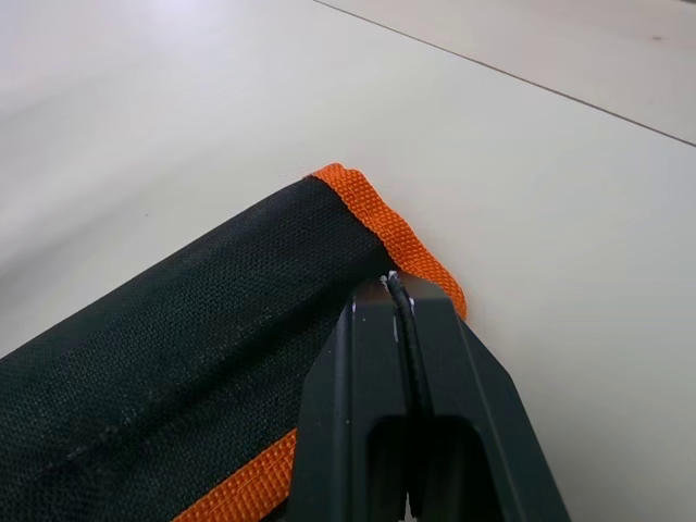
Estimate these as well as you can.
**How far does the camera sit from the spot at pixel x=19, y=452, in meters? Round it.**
0.09 m

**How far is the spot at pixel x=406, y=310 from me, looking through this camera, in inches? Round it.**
3 in

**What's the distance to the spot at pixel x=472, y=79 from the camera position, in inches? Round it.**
6 in

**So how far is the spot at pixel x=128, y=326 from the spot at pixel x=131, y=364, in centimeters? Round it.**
1 cm

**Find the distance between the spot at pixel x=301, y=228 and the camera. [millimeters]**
114 mm

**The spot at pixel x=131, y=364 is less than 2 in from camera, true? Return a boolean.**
false

